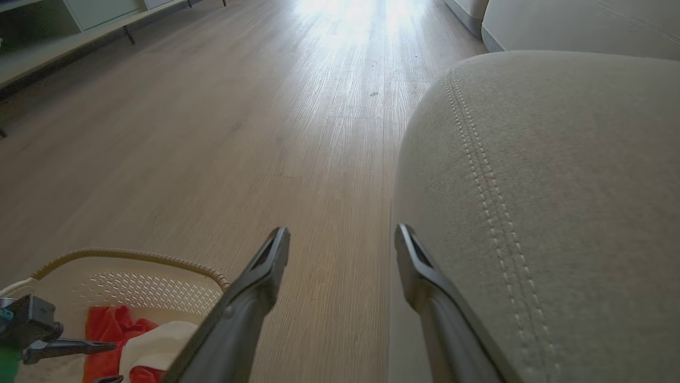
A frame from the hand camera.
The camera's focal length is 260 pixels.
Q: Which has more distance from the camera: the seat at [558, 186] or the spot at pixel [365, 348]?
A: The spot at pixel [365, 348] sits farther back.
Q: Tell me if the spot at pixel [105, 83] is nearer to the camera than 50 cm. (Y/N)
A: N
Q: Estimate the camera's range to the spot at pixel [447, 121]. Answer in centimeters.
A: Roughly 24.5 cm from the viewpoint.
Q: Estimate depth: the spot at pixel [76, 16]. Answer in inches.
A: Around 39.7 in.
